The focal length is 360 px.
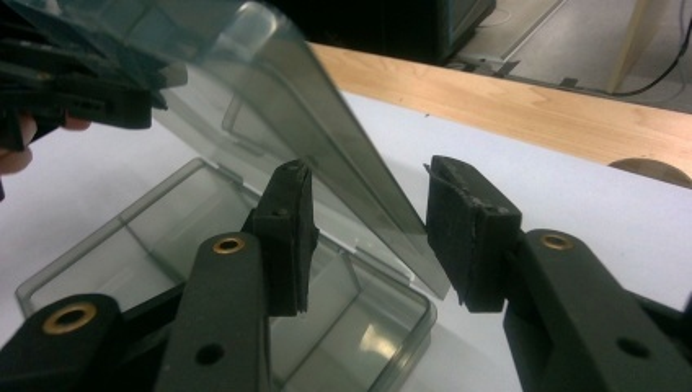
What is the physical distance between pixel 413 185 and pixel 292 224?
0.179 meters

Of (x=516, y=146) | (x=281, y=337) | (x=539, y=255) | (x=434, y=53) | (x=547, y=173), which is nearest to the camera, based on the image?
(x=539, y=255)

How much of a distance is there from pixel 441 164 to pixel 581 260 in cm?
4.3

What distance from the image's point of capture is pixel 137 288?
0.663 feet

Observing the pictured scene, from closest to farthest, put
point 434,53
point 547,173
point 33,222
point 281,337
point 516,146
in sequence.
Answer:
point 281,337, point 547,173, point 516,146, point 33,222, point 434,53

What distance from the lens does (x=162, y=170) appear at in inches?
12.91

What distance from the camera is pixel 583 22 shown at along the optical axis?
5.222ft

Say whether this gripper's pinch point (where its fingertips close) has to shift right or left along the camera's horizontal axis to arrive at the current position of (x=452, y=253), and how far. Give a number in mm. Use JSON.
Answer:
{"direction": "right", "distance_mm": 18}

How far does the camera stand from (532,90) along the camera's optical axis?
12.60 inches

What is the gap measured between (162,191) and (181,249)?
5.2 centimetres

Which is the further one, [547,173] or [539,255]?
[547,173]

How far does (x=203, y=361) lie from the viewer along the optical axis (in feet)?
0.159

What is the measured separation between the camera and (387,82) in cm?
38.7

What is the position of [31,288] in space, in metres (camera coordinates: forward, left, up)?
(0.202, 0.180, -0.053)

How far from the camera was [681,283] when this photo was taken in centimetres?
16.4

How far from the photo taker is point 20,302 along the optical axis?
0.196m

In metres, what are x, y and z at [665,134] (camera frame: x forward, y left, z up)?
(0.252, -0.229, 0.044)

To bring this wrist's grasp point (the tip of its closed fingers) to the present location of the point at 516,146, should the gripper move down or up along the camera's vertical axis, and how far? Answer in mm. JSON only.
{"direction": "up", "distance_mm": 41}

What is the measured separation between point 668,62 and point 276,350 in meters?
1.680

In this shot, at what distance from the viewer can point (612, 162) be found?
0.247m

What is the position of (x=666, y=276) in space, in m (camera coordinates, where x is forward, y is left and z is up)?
(0.167, -0.152, -0.038)

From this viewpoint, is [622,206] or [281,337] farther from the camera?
[622,206]

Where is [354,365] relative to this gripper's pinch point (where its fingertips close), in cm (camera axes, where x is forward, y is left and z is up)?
(6.0, 0.4, -7.6)

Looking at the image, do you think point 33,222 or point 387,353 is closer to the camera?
point 387,353

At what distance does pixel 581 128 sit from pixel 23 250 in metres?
0.464

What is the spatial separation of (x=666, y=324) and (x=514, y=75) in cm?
160.6

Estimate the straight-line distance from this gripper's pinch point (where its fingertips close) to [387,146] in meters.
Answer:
0.173
